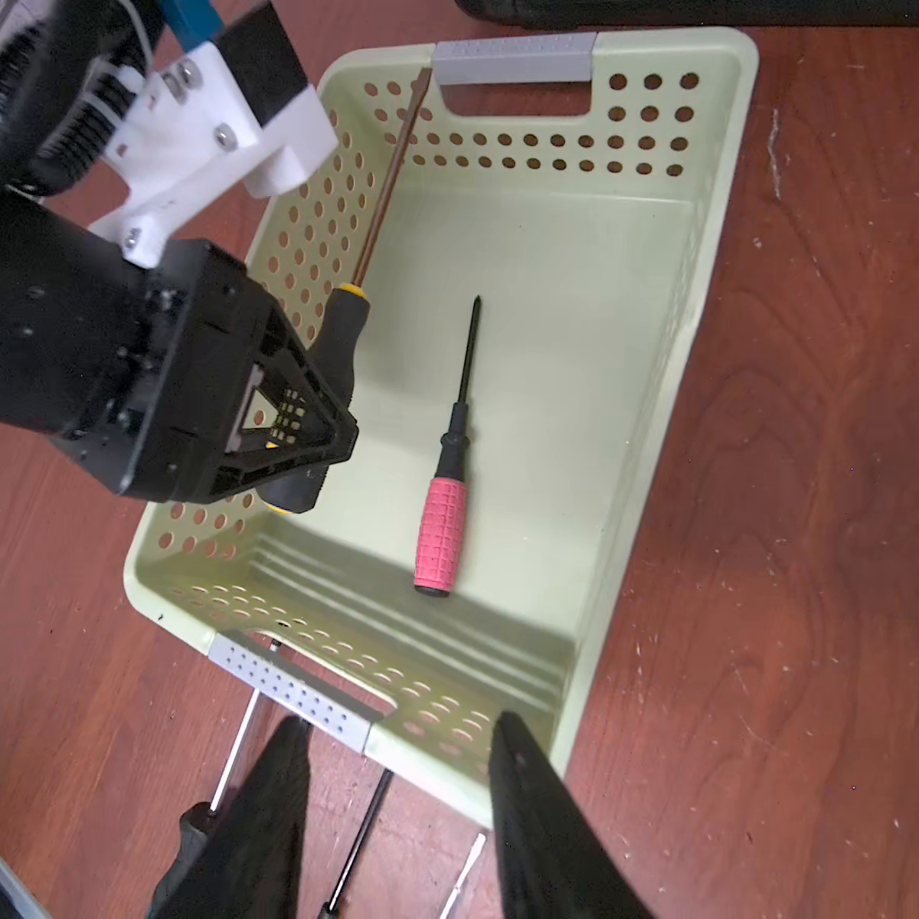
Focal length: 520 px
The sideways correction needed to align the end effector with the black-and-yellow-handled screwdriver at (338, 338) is 1.2 in left.
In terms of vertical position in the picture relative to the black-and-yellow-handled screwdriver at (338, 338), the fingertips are further down.
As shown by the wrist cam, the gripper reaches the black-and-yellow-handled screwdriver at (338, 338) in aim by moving up.
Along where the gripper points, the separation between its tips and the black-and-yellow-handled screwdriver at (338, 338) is 5.6 in.
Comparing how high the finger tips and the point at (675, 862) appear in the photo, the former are higher.
